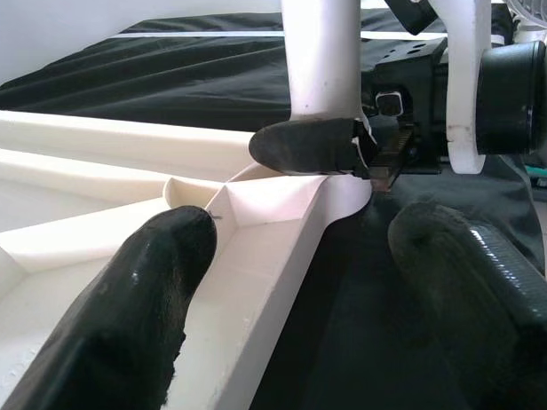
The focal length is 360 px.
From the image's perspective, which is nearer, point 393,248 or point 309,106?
point 393,248

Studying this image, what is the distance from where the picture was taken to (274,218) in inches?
7.64

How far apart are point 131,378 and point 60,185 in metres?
0.224

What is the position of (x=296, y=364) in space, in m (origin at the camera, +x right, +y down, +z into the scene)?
(0.010, 0.069, 0.156)

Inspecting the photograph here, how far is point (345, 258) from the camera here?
195 mm

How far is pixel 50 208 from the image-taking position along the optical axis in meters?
0.237

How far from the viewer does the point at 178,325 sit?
0.075 metres

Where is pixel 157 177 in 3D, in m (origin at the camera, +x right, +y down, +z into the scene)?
(-0.066, -0.015, 0.203)

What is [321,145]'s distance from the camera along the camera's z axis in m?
0.167

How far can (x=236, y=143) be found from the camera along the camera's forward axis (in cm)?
22.0

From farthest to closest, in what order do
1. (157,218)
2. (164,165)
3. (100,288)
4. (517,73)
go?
(164,165), (517,73), (157,218), (100,288)

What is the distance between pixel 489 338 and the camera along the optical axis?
0.064 m

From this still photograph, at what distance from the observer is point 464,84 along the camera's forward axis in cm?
13.9

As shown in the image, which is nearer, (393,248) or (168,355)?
(168,355)

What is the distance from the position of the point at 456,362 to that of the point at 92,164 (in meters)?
0.224

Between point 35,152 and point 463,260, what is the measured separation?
325 millimetres

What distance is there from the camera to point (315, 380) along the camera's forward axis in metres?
0.150

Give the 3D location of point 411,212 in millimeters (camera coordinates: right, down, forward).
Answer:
(33, 2, 87)

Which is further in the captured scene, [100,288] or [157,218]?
[157,218]

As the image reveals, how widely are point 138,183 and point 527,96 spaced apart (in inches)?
7.54

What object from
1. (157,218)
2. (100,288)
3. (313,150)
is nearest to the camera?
(100,288)

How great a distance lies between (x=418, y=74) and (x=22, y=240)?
21.8 cm

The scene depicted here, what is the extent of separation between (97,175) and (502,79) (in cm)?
21.7
